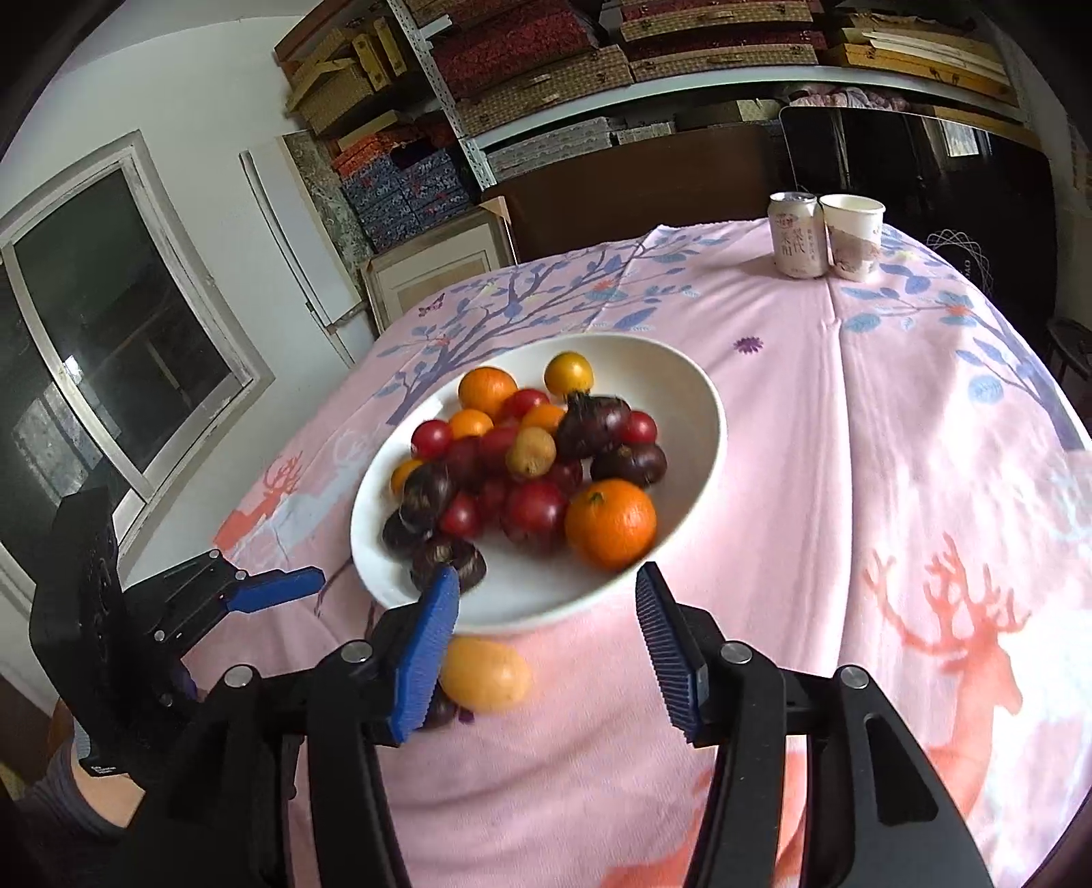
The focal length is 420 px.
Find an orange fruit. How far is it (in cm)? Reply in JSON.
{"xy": [612, 516], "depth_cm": 18.8}
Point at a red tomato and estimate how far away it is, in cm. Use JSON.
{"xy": [430, 442], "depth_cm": 27.8}
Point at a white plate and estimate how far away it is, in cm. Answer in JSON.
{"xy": [525, 593], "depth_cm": 21.8}
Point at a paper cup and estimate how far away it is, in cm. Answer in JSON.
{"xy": [854, 220], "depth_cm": 27.7}
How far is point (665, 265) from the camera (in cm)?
48.8
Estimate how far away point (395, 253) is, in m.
1.353
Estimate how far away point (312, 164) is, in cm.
113.6
